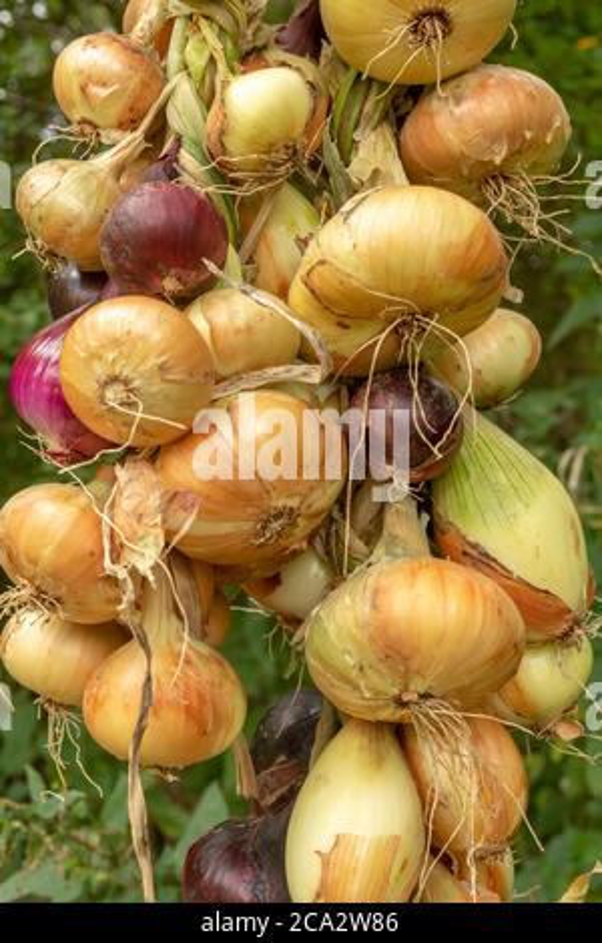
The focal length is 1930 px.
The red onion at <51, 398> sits 817 mm from the camera.
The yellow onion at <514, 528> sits 834 mm from the camera.
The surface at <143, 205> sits 804 mm from the camera.
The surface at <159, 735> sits 790 mm from the camera.
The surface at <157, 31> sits 899 mm from the camera.
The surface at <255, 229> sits 852 mm from the camera.
